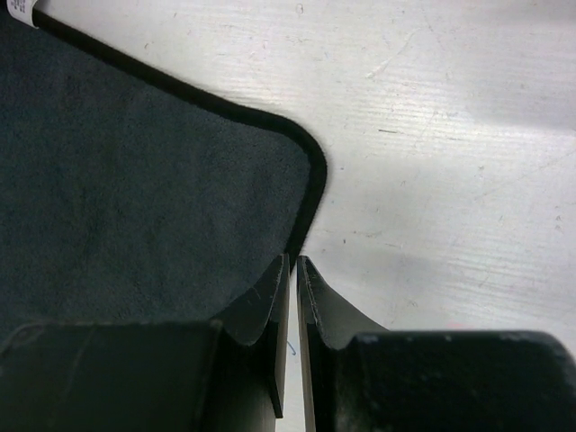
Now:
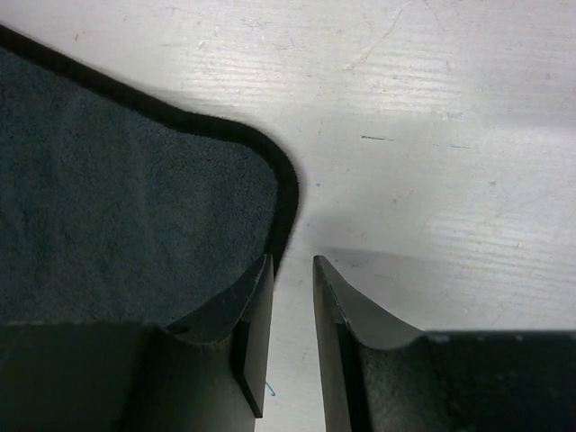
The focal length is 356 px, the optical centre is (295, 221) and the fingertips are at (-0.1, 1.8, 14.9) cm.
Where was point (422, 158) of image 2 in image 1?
[426, 148]
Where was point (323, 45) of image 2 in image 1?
[350, 58]
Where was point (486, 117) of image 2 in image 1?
[476, 116]
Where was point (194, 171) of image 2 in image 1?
[242, 154]
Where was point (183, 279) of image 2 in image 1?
[223, 247]
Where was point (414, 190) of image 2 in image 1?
[419, 173]
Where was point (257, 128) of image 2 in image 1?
[295, 121]
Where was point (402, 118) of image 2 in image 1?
[411, 116]
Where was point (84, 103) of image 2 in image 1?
[149, 98]
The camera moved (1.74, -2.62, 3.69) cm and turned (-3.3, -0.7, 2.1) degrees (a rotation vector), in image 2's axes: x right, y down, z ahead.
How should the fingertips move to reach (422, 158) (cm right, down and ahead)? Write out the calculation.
Match in image 1: (426, 148)
Lens distortion: small
Without the rotation = (426, 148) rotated by (3.3, 0.7, -2.1) degrees = (430, 121)
Shift in y = 121 - 158 = -37 px
Pixels from centre = 121 - 221 = -100 px
Depth = (focal length * move down - pixels from centre * move ahead) / shift = (356 * (-2.62) - (-100) * 3.69) / (-37) = (-932.72 - (-369)) / (-37) = -563.72 / (-37) = 15.2 cm
Right of the camera = (x - centre x) * depth / focal length = (422 - 295) * 15.2 / 356 = 5.4 cm
Down from the camera = (y - centre y) * depth / focal length = (158 - 221) * 15.2 / 356 = -2.7 cm
Offset = (right, down, depth) - fingertips = (5.4, -2.7, 15.2) - (-0.1, 1.8, 14.9) = (5.5, -4.5, 0.3) cm
If I closed now, would that point be between the fingertips? no
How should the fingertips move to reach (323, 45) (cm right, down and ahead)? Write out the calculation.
Match in image 1: (350, 58)
Lens distortion: small
Without the rotation = (350, 58) rotated by (3.3, 0.7, -2.1) degrees = (350, 30)
Shift in x = 350 - 323 = 27 px
Pixels from centre = 350 - 295 = 55 px
Depth = (focal length * move right - pixels from centre * move ahead) / shift = (356 * 1.74 - 55 * 3.69) / 27 = (619.44 - 202.95) / 27 = 416.49 / 27 = 15.4 cm
Right of the camera = (x - centre x) * depth / focal length = (323 - 295) * 15.4 / 356 = 1.2 cm
Down from the camera = (y - centre y) * depth / focal length = (45 - 221) * 15.4 / 356 = -7.6 cm
Offset = (right, down, depth) - fingertips = (1.2, -7.6, 15.4) - (-0.1, 1.8, 14.9) = (1.3, -9.4, 0.5) cm
If I closed now, would that point be between the fingertips? no
